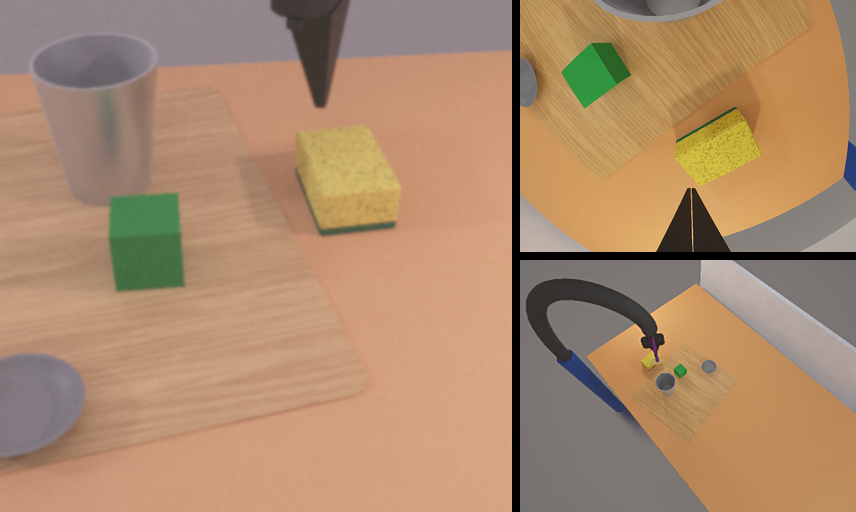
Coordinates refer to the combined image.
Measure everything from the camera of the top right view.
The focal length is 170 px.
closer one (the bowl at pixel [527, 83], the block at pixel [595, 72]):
The block.
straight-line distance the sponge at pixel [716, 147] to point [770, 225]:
233.4 cm.
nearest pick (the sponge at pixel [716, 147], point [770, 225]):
The sponge at pixel [716, 147].
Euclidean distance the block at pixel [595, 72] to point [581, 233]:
46.3 cm.
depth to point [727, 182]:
25.7 cm.
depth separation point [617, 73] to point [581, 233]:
20.5 cm.
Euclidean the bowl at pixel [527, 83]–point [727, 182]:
34.2 cm.
